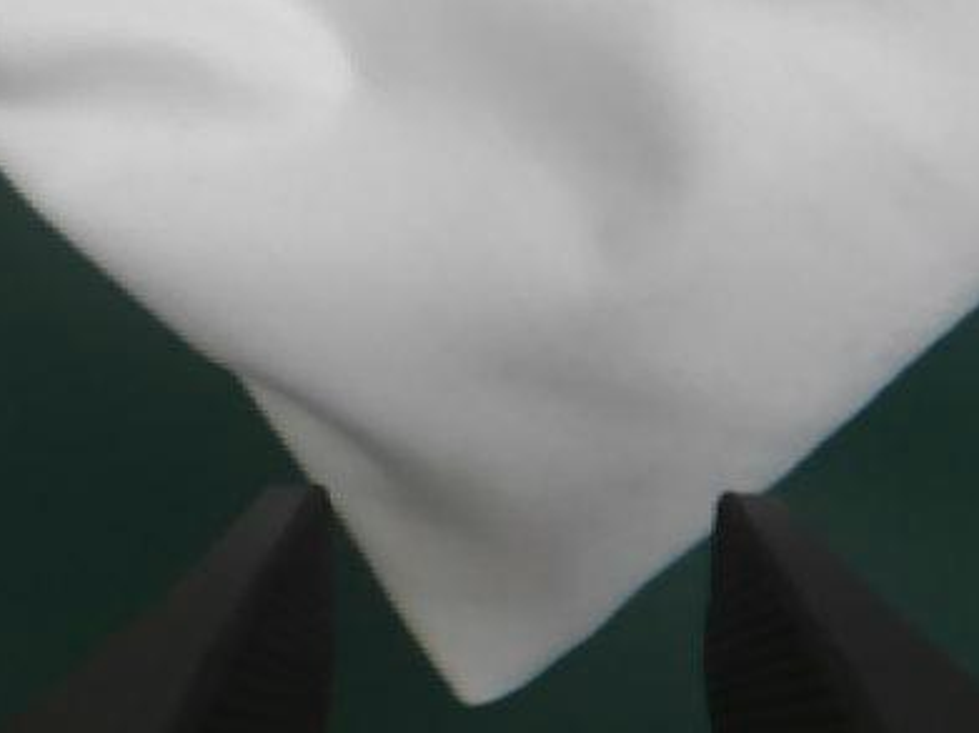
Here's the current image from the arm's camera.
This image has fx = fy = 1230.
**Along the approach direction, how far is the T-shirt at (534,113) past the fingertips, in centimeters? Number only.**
4.6

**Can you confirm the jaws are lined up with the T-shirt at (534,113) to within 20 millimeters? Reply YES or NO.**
NO

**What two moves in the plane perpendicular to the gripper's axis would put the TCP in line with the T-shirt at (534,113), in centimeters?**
0.2 to the right / 3.6 up

